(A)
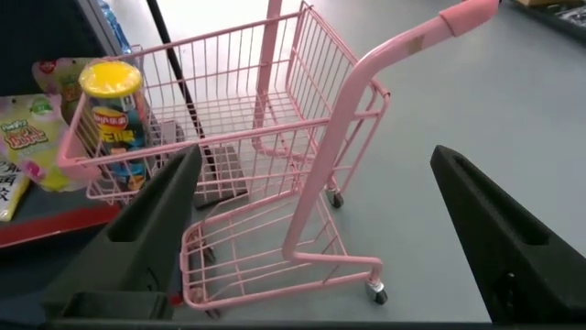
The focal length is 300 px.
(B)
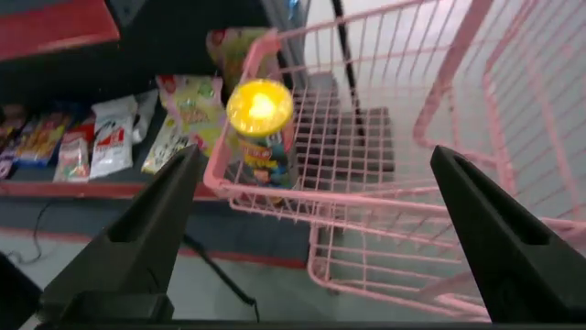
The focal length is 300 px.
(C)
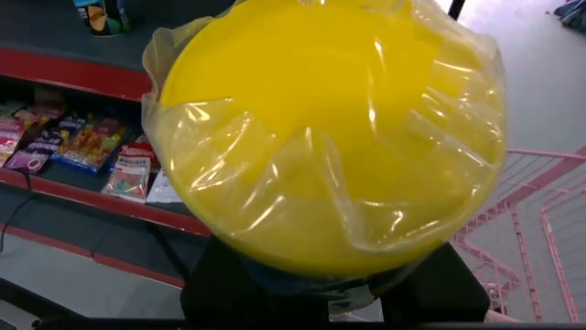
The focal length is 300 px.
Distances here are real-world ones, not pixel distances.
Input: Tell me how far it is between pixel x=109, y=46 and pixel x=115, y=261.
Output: 91.5 cm
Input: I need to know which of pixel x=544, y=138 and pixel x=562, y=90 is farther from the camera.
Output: pixel x=562, y=90
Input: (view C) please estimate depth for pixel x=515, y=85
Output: 201.2 cm
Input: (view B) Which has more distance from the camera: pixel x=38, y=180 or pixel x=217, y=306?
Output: pixel x=217, y=306
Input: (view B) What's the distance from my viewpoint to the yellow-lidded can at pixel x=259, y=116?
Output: 30.4 cm
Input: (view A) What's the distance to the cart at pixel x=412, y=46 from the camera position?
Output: 34.1 cm
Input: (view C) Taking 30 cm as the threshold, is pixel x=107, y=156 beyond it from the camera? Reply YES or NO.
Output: YES
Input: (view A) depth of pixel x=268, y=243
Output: 110.0 cm
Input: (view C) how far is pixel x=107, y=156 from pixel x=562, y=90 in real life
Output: 261.7 cm
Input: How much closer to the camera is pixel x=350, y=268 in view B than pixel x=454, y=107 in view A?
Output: 65.8 cm
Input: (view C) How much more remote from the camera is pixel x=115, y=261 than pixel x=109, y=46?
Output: 65.1 cm
